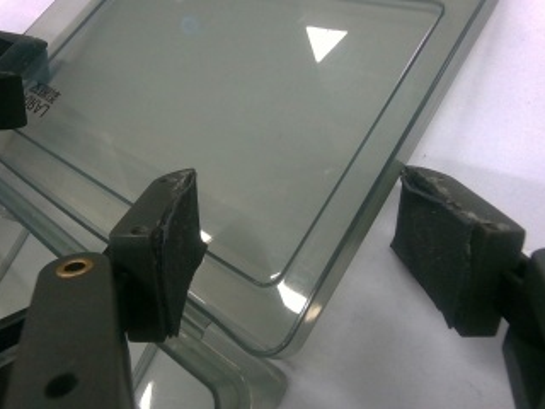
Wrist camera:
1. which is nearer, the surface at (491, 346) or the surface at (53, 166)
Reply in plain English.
The surface at (491, 346), it seems.
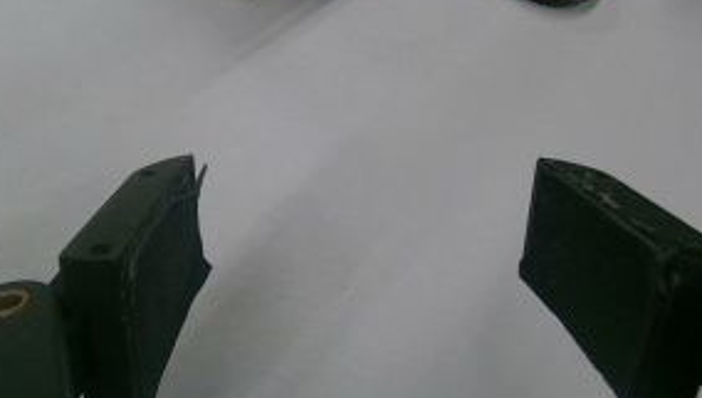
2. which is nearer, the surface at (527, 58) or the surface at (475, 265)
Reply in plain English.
The surface at (475, 265), it seems.
